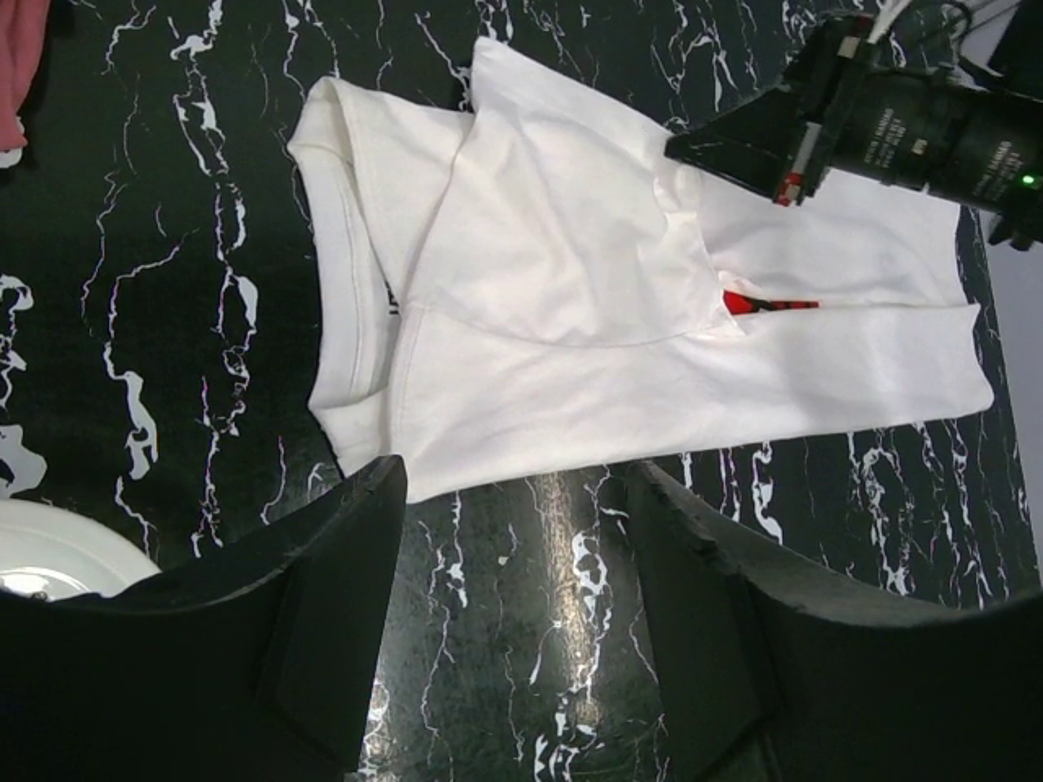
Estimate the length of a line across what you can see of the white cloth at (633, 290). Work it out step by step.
True span ≈ 25.3 cm
Endpoints: (603, 94), (659, 453)
Span in the image = √((659 - 603)² + (453 - 94)²) = 363 px
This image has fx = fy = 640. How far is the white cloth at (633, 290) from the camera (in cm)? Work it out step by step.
Depth = focal length · true span / span in the image = 640 · 25.3 / 363 = 44.6 cm
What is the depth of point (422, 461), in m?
0.356
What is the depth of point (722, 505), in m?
0.479
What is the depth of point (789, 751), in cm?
6.7
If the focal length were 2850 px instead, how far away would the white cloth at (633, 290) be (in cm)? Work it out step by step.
Depth = focal length · true span / span in the image = 2850 · 25.3 / 363 = 198.6 cm
